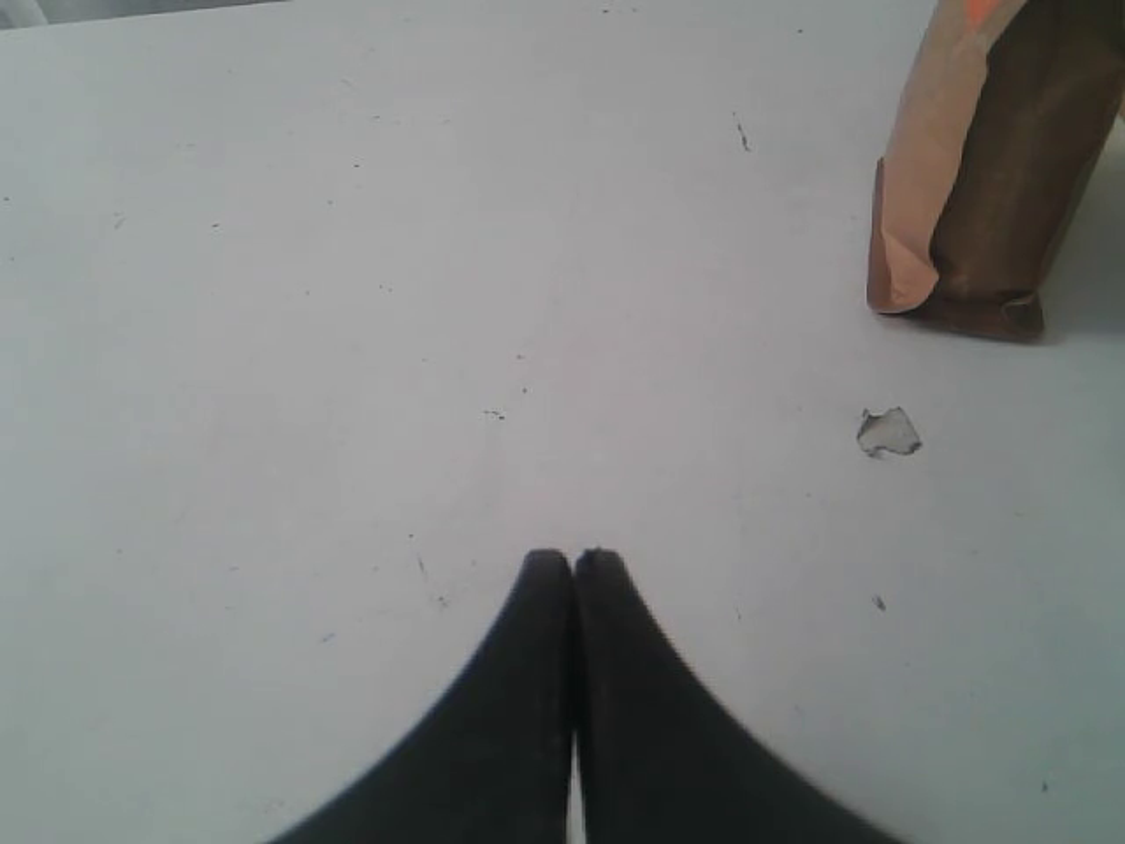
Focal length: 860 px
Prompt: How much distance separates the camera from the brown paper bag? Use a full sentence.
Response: The brown paper bag has a depth from the camera of 10.7 inches.

